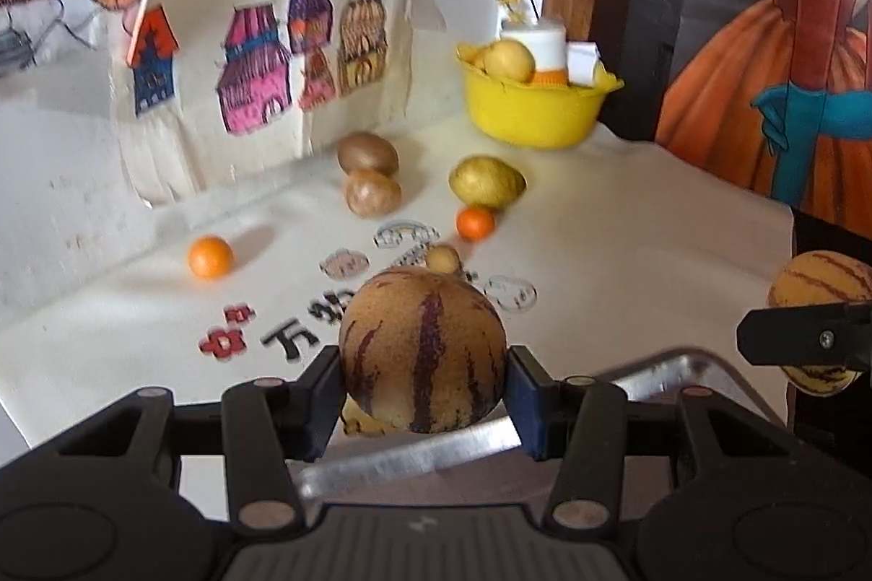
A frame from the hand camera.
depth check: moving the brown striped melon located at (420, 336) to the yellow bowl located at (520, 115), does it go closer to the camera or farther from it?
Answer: farther
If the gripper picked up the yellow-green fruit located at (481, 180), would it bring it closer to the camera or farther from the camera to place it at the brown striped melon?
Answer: closer
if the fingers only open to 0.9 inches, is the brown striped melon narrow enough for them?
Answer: nope
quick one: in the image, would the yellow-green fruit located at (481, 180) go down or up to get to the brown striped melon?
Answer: down
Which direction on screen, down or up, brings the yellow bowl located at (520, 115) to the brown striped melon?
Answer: down
